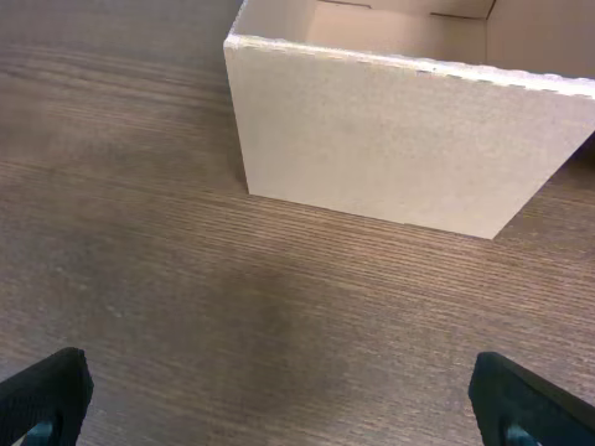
- Could you figure out which of the surface at (117, 63) and the surface at (4, 374) is farther away?
- The surface at (117, 63)
- Could you figure out which of the surface at (249, 31) and the surface at (61, 275) is farther away?
- The surface at (61, 275)
- I'm wondering how far the surface at (61, 275) is from the surface at (249, 31).
- About 6.2 inches
- how far away is the surface at (130, 326) from the camera in this shot
- About 7.6 inches
